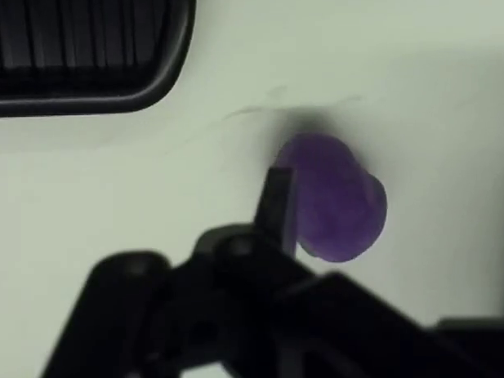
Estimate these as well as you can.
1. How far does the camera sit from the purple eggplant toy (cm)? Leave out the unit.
36.2
